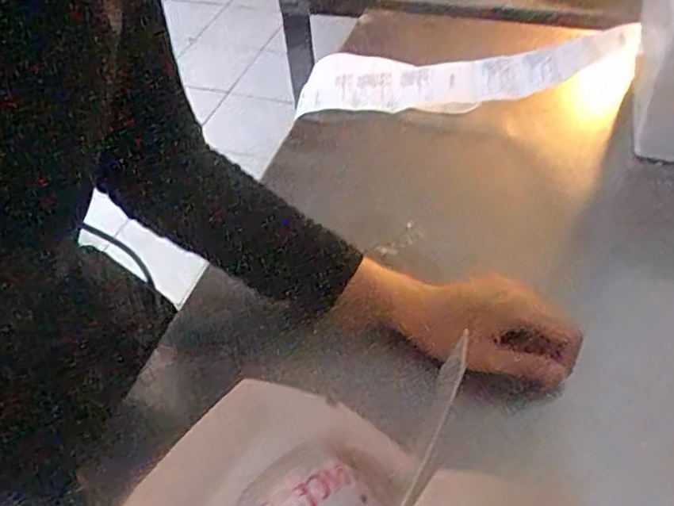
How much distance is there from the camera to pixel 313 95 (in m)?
0.726

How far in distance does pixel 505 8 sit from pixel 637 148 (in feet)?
1.534

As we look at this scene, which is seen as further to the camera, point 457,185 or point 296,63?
point 296,63

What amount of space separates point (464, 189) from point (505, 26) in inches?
19.53

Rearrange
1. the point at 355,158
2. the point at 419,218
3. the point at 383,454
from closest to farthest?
the point at 383,454 → the point at 419,218 → the point at 355,158

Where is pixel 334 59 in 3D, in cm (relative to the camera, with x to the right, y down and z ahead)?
(-0.3, -23.6, 75.4)

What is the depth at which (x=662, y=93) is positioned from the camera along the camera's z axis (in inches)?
24.33

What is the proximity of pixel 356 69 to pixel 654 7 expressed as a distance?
33.7cm

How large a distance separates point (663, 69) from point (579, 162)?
0.393 feet

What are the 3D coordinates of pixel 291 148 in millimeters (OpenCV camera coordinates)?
(-51, -116, 687)

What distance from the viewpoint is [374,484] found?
0.363m

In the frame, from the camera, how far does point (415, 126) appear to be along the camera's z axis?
27.14 inches

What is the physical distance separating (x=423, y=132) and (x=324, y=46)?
15.12 inches

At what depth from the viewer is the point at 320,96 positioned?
719 mm

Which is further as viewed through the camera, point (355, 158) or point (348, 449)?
point (355, 158)

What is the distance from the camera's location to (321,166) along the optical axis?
2.183ft

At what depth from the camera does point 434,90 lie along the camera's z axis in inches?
28.08

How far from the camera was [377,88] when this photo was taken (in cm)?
71.3

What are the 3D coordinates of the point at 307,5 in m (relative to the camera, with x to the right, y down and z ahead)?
(-0.048, -0.402, 1.006)

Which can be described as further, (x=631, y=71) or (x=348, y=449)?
(x=631, y=71)

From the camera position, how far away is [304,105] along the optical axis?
72.7 centimetres

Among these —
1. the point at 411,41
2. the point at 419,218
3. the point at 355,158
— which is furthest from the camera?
the point at 411,41

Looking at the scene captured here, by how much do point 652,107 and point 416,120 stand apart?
0.241 meters
